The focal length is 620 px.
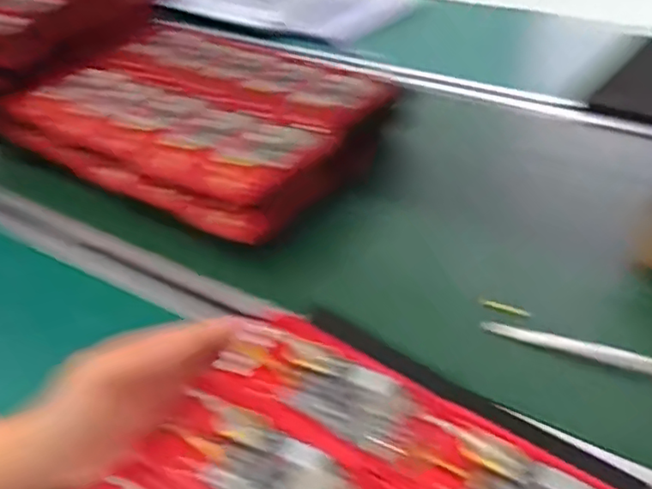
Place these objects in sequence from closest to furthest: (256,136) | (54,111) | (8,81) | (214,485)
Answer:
(214,485) → (256,136) → (54,111) → (8,81)

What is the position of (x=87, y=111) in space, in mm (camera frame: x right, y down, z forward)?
(-245, -137, 651)

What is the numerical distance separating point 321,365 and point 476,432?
0.10 meters

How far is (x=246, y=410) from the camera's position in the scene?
36.9 centimetres

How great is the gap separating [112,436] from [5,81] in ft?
1.90

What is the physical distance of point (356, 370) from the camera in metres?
0.39

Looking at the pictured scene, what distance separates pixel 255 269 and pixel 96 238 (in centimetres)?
14.6

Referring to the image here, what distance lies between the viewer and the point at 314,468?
1.113ft

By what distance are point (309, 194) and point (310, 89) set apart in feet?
0.55

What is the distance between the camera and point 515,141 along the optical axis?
0.60m

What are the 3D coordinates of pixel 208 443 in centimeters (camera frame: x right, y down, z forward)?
(-6.7, 11.4, 35.0)

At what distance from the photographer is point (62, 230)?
586 mm

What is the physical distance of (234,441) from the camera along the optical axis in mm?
352

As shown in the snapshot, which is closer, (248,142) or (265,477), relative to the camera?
(265,477)

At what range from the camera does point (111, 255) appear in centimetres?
55.3

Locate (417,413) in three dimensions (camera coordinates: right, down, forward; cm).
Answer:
(5.4, 9.9, 35.8)

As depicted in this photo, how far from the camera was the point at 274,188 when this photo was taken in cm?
50.3

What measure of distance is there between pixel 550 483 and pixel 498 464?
0.03 m

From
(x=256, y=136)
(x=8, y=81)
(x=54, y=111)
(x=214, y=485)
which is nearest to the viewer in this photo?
(x=214, y=485)

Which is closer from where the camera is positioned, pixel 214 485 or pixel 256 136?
pixel 214 485

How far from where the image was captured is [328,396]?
373 millimetres

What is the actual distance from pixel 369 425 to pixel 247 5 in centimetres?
94.5

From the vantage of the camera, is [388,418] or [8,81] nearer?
[388,418]
